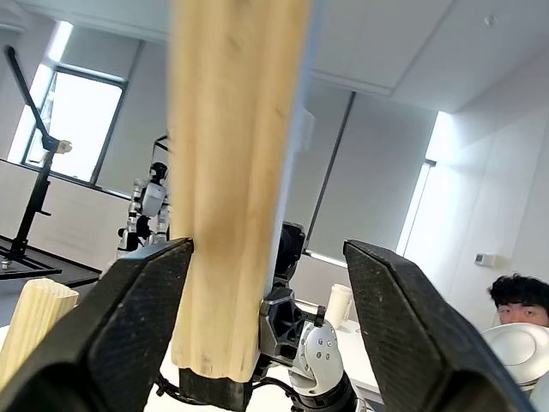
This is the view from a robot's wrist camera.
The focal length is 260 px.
1. Report the depth value at the surface at [290, 114]. No need to be exact. Answer in a sentence.
The surface at [290, 114] has a depth from the camera of 94 millimeters.
2. Need depth of the surface at [250, 57] from the camera. No need to be exact. Answer in a sentence.
From the viewpoint of this photo, the surface at [250, 57] is 89 millimeters away.
3. Next: the surface at [244, 204] or the surface at [147, 355], which is closer to the camera? Answer in a sentence.
Weighing the surface at [244, 204] against the surface at [147, 355] for camera distance, the nearer is the surface at [147, 355].
4. Distance of the surface at [202, 178] from the lens? No need to be exact. Answer in a sentence.
The surface at [202, 178] is at a depth of 102 millimeters.
